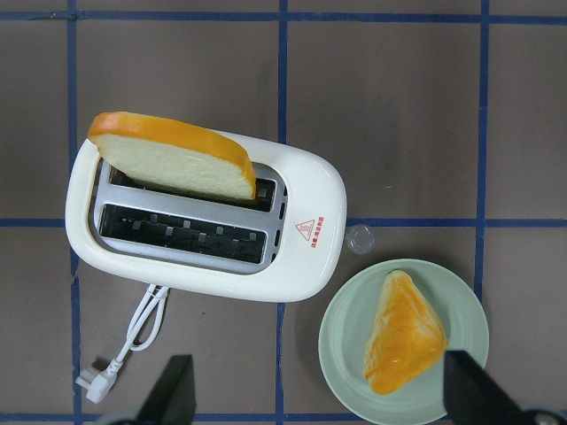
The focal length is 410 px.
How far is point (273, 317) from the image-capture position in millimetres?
499

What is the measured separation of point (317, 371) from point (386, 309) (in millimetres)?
120

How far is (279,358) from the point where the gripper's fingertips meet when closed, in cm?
36.2

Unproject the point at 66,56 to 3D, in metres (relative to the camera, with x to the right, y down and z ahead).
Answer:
(-0.255, -0.182, 0.477)

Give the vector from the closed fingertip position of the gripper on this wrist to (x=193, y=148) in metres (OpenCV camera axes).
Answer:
(-0.066, -0.096, 0.083)

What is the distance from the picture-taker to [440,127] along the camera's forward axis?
1.610 feet

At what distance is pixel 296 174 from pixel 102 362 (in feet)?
1.173

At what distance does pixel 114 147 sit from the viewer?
26.6 cm

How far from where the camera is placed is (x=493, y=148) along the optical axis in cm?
49.3

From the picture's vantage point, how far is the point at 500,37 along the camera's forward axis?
48.6 cm

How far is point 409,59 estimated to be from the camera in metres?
0.485

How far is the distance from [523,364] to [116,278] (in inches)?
20.02

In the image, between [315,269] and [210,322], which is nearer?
[315,269]

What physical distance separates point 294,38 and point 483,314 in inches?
15.36

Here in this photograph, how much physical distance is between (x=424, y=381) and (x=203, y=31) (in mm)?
494

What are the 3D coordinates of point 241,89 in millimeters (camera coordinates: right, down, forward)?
(-52, -144, 484)

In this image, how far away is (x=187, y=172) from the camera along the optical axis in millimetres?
288

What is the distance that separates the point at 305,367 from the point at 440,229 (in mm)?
235

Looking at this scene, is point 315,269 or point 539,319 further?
point 539,319

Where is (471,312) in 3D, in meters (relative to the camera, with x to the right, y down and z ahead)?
(0.221, 0.118, 0.489)

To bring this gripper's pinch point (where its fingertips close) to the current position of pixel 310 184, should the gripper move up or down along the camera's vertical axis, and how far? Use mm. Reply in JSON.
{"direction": "up", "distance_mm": 80}

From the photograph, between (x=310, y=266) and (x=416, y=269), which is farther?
(x=416, y=269)

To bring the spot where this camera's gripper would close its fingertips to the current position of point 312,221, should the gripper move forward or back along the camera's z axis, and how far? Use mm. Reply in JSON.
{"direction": "forward", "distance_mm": 166}

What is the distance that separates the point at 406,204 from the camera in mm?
495

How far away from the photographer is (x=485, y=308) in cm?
50.3
